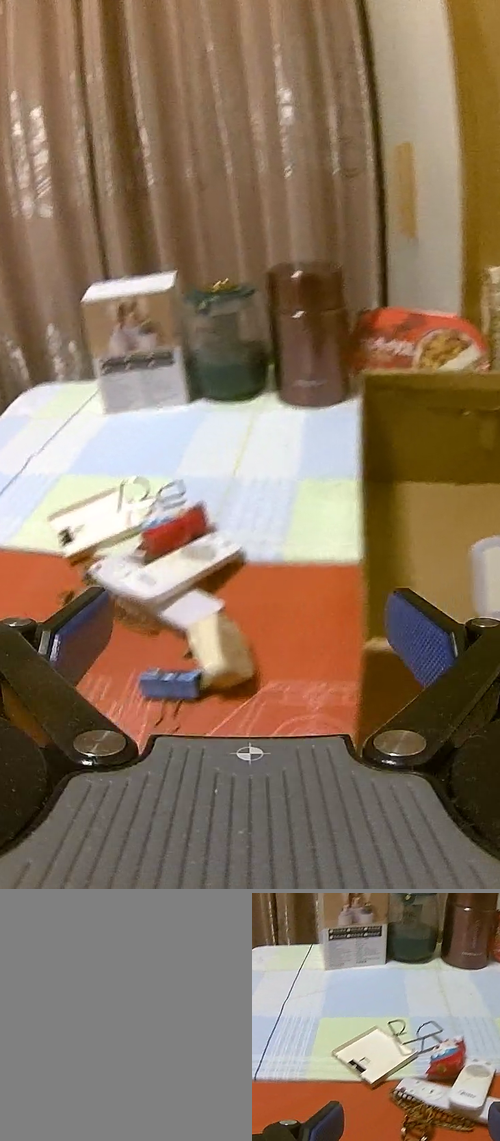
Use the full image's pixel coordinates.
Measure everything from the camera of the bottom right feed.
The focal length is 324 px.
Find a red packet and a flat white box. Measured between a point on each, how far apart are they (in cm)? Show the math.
Red packet: at (448, 1057), depth: about 40.3 cm
Flat white box: at (374, 1057), depth: about 44.7 cm
Gap across the image: about 9.8 cm
Depth gap = 44.7 - 40.3 = 4.4 cm
Total distance = sqrt(gap across the image^2 + depth gap^2) = sqrt(9.8^2 + 4.4^2) = 10.7 cm
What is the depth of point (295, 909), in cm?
137.7
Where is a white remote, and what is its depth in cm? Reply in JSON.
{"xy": [471, 1084], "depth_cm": 38.2}
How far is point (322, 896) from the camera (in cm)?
55.1
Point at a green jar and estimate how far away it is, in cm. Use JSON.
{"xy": [413, 922], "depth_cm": 64.2}
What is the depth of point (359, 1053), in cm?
45.1
